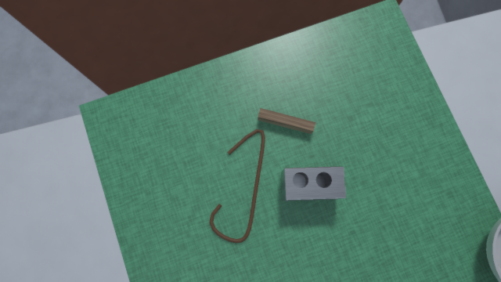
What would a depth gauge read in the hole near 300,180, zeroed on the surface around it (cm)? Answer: 1.9
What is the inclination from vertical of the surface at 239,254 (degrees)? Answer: 90
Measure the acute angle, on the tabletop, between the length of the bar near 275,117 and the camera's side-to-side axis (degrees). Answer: 15
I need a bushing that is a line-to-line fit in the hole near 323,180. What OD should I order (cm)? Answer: 1.7
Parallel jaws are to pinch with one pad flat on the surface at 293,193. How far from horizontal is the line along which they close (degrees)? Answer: 90
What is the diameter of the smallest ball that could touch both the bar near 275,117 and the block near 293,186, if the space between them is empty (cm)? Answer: 4.7
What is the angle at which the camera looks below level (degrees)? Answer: 79
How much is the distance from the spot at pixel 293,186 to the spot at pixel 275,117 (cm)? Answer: 9.1
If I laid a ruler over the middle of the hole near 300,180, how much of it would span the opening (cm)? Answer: 1.7
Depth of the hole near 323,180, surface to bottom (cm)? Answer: 3.4
